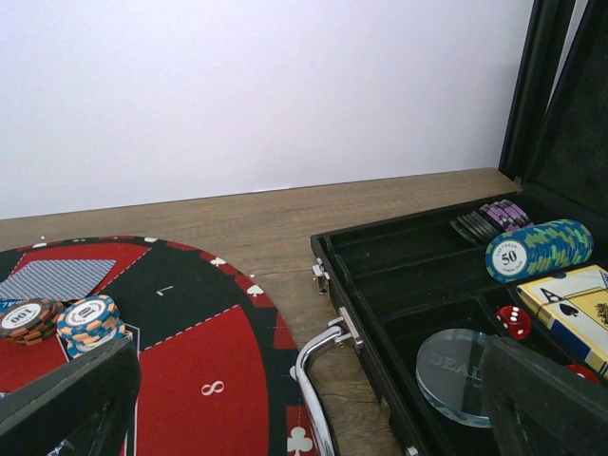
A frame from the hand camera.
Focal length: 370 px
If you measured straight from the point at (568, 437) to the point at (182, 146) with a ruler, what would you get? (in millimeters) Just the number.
465
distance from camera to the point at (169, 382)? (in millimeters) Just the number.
237
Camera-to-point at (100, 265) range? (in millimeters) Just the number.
354
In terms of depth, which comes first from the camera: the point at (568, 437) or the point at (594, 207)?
point at (568, 437)
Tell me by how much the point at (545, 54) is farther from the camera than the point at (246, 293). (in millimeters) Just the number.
104
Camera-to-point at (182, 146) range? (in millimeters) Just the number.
463
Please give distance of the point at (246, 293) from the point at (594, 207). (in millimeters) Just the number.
282
